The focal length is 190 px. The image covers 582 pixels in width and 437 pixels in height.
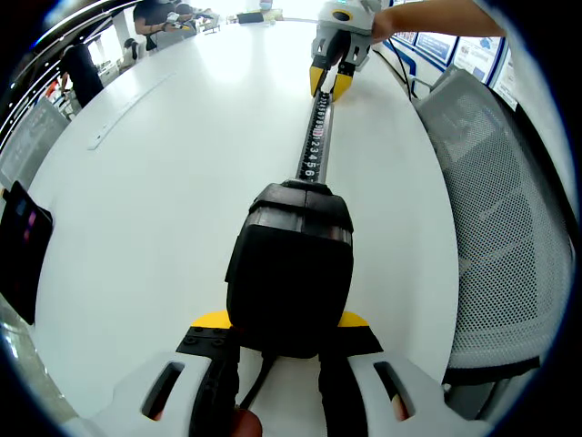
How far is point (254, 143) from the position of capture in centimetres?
20.8

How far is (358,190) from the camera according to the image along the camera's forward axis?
7.29 inches

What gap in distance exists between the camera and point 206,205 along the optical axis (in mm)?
173

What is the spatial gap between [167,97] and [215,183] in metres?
0.282

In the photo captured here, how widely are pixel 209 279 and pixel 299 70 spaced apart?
41.1 cm

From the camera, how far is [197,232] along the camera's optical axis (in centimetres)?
16.1

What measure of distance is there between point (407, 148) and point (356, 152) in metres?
0.092

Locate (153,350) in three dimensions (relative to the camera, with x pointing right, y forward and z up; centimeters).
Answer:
(-11.9, 11.1, -11.6)

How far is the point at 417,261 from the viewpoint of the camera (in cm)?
15.5

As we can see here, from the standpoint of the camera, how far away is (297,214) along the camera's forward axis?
0.063 m

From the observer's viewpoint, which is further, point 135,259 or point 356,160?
point 356,160

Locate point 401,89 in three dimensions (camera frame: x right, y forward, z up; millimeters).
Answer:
(270, 309, 304)

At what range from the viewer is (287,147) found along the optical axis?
0.675 feet

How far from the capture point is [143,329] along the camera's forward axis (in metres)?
0.118

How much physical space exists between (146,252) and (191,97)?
0.279 meters

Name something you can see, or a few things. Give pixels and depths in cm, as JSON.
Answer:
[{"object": "case", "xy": [291, 264], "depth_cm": 5.8}]

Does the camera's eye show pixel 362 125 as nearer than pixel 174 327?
No

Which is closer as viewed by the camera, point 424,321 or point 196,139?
point 424,321
